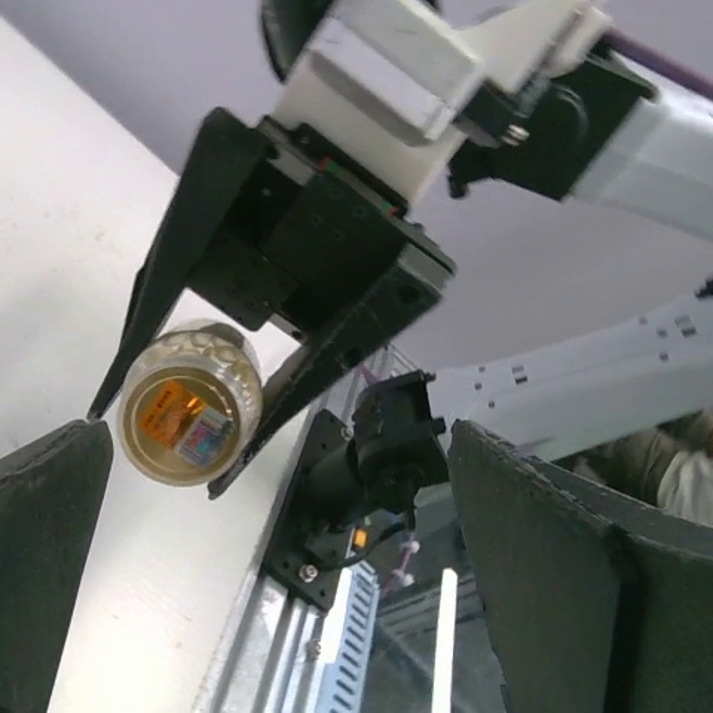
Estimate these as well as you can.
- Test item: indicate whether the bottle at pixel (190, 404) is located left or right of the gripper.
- Left.
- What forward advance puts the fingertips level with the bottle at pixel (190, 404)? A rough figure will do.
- 2 centimetres.
